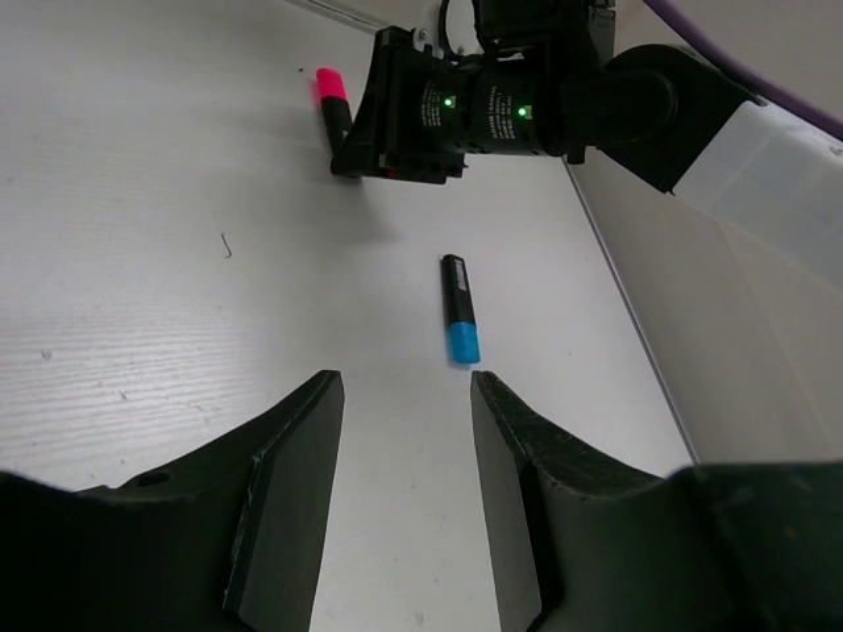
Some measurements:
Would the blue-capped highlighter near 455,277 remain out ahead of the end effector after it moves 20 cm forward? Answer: yep
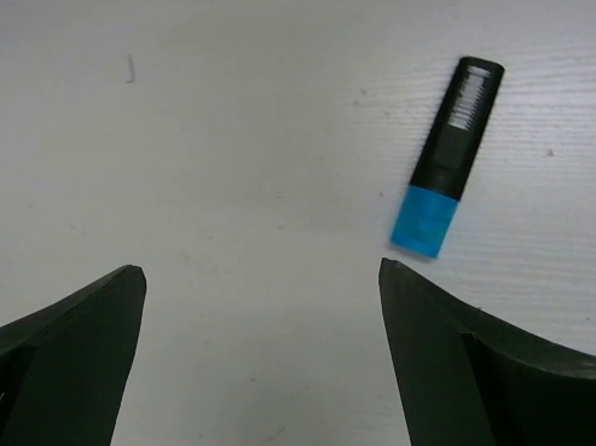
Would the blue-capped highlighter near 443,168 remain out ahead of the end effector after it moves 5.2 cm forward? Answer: yep
